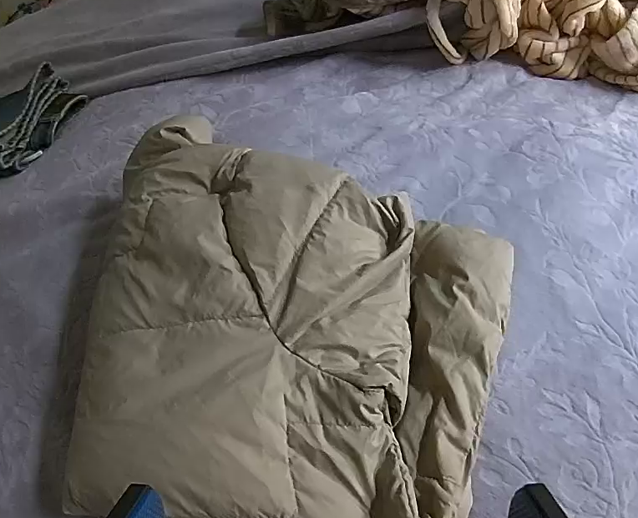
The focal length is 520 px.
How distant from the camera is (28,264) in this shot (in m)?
0.526

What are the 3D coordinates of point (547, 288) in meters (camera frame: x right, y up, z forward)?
(0.193, -0.019, 0.412)

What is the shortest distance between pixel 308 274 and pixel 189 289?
0.078 metres

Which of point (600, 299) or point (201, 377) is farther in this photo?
point (600, 299)

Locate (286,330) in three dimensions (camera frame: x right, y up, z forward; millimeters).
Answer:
(-19, -42, 306)

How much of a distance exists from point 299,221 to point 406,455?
16.6 cm

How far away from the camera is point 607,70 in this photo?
627mm

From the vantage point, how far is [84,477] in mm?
282

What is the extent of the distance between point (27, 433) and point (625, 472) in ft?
1.561

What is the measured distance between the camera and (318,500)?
25.2 centimetres

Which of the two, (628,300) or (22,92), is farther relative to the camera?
(22,92)

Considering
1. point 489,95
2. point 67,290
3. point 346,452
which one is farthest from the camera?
point 489,95

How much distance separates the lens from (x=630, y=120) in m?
0.561

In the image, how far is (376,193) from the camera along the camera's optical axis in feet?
1.703

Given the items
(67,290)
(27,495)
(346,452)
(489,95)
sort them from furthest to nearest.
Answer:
1. (489,95)
2. (67,290)
3. (27,495)
4. (346,452)

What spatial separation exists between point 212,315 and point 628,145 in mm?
509

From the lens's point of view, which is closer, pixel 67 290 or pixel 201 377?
pixel 201 377

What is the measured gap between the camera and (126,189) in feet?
1.423

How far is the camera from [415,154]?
0.554 m

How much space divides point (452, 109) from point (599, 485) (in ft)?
1.534

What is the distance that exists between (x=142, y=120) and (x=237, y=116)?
0.478ft

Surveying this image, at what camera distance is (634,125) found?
0.555 m

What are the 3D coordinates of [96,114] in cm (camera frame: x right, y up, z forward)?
(-33.9, 23.6, 73.8)
